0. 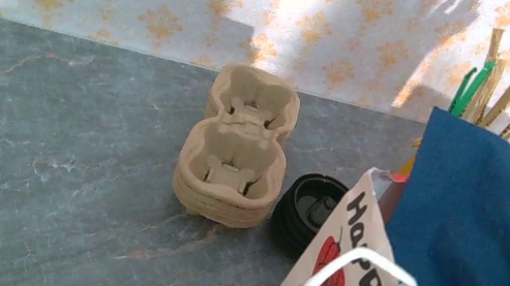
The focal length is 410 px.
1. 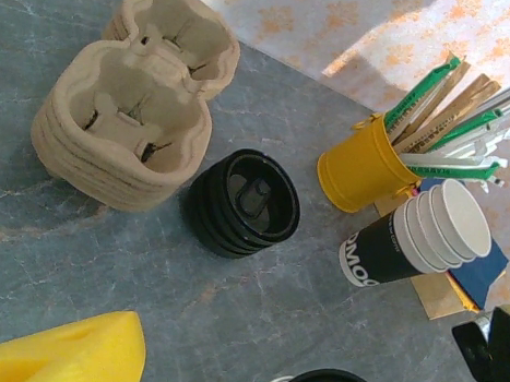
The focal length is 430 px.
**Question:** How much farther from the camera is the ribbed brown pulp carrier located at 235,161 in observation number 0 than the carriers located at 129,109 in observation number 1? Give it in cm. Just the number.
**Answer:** 11.7

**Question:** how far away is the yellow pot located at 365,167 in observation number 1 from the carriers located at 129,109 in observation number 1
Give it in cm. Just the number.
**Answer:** 28.0

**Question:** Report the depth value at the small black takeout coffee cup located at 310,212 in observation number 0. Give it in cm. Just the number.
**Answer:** 45.2

